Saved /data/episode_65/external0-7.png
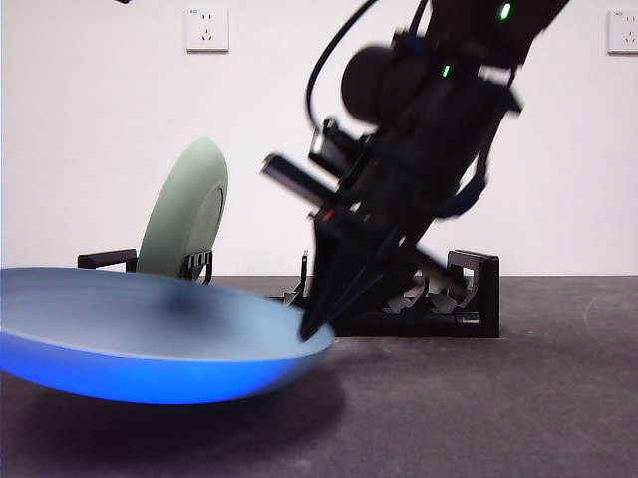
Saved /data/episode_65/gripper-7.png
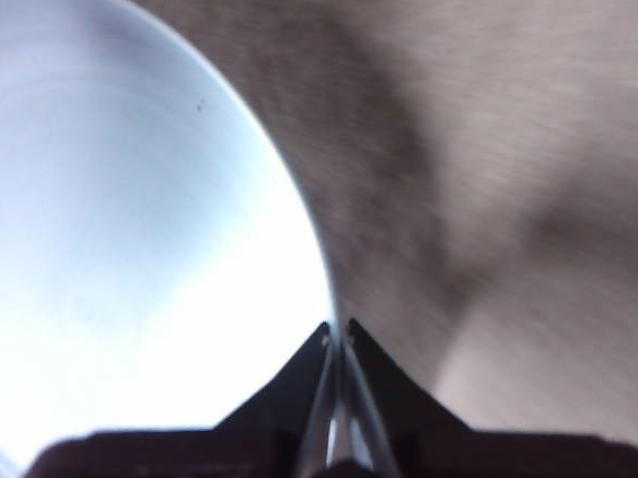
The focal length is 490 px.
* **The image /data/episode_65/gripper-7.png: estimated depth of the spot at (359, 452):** 9.8 centimetres.
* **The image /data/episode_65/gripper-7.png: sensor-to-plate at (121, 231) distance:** 17.6 centimetres.
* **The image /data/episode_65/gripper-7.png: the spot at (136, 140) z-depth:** 17.0 centimetres.
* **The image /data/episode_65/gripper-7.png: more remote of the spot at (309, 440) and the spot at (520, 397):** The spot at (520, 397).
